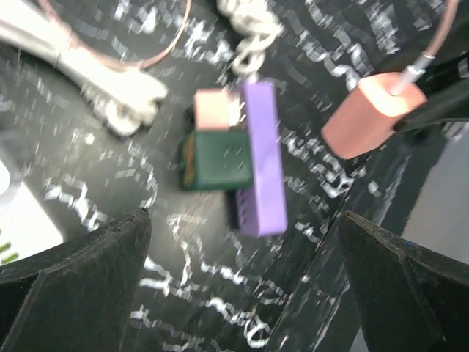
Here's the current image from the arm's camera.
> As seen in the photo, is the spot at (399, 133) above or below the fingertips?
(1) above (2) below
(1)
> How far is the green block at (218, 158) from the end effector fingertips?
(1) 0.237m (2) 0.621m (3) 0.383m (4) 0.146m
(4)
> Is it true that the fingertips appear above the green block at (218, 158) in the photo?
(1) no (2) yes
(1)
